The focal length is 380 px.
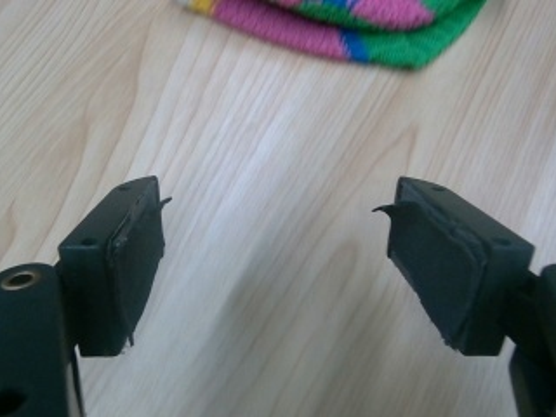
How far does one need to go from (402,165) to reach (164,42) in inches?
4.90

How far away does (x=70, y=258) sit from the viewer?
67mm

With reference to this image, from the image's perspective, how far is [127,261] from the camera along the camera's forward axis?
0.077 meters

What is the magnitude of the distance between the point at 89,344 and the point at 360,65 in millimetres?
139

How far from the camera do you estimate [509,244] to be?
7.2 cm

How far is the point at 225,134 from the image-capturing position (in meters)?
0.153

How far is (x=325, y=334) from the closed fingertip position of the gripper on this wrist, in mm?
36

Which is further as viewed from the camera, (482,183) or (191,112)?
(191,112)

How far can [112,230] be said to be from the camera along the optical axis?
0.074m

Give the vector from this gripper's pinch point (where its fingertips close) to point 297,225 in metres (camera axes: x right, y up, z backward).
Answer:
(0.006, 0.002, -0.021)

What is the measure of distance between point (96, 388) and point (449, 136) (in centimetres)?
15.1

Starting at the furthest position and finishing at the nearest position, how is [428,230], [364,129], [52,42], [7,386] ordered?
[52,42], [364,129], [428,230], [7,386]

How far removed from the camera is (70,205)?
0.151 metres

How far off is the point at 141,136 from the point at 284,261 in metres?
0.083

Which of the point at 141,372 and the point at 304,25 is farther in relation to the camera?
the point at 304,25

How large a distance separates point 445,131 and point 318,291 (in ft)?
0.242

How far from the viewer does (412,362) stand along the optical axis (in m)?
0.115

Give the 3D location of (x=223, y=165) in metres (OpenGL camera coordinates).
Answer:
(-0.022, 0.017, -0.148)

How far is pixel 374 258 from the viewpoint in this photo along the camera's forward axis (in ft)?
0.417

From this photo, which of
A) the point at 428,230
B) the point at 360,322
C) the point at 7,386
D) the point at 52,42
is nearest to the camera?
the point at 7,386

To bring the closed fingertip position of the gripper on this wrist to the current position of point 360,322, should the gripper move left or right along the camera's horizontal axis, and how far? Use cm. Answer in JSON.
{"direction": "right", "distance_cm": 2.5}

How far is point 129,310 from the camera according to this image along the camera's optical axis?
0.076m

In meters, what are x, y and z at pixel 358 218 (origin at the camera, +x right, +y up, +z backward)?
(0.028, -0.003, -0.133)

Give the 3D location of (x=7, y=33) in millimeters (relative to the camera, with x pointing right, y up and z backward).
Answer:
(-150, 97, -198)

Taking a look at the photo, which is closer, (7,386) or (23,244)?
(7,386)

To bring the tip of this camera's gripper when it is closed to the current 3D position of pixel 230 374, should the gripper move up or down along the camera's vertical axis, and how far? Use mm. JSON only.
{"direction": "down", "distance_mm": 46}

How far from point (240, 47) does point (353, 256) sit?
4.17 inches
